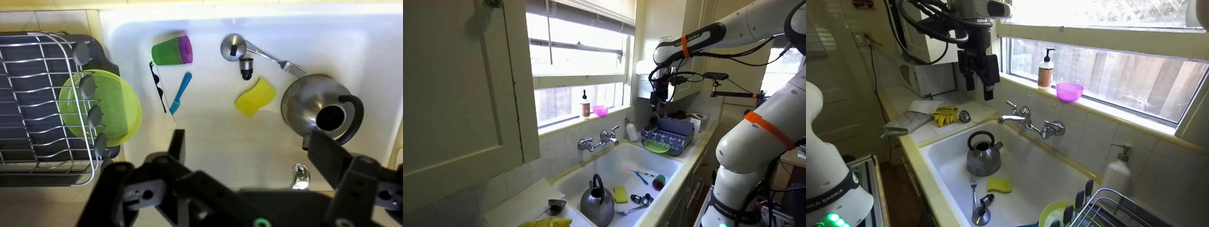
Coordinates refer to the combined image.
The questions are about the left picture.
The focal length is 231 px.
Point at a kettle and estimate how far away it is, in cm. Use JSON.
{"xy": [305, 104], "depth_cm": 63.9}
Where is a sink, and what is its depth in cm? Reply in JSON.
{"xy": [207, 139], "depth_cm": 78.2}
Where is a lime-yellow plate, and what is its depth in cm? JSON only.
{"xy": [122, 109], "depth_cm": 54.1}
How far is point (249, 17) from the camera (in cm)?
63.7
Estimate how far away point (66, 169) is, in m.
0.544
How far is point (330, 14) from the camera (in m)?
0.614
